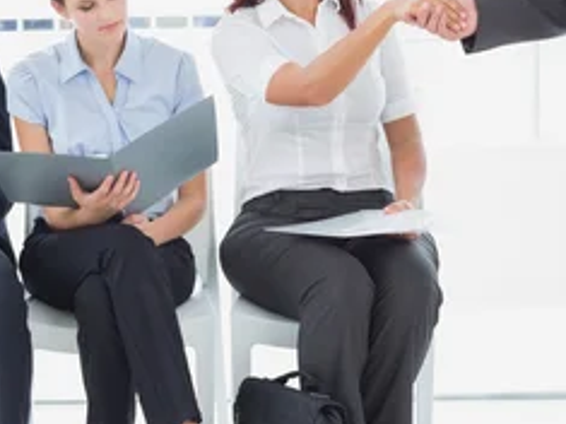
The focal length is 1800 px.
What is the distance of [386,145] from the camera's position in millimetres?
3832

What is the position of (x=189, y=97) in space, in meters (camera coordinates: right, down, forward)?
(-0.20, -0.24, 3.74)

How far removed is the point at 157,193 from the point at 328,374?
482mm

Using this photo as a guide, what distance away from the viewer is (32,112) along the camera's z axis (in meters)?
3.68

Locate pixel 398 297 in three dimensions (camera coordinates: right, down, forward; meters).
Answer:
(0.22, 0.16, 3.41)

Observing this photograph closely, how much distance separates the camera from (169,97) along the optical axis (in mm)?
3721

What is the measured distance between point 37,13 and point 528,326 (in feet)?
5.02

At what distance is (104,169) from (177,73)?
43 centimetres

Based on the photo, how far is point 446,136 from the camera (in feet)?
15.4

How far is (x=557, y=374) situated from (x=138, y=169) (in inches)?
68.5

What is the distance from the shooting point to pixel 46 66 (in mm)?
3705

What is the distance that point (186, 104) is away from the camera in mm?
3740

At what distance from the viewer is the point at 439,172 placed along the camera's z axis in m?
4.69

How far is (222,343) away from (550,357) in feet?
3.67

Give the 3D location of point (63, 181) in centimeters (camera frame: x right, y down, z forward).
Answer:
(-41, -6, 339)

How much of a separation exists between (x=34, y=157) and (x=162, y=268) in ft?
1.10

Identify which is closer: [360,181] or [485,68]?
[360,181]

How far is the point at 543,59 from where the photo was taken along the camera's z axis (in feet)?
15.4

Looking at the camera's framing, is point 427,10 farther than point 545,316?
No

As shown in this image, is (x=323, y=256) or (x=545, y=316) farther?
(x=545, y=316)

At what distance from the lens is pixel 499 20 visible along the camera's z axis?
3.46 meters
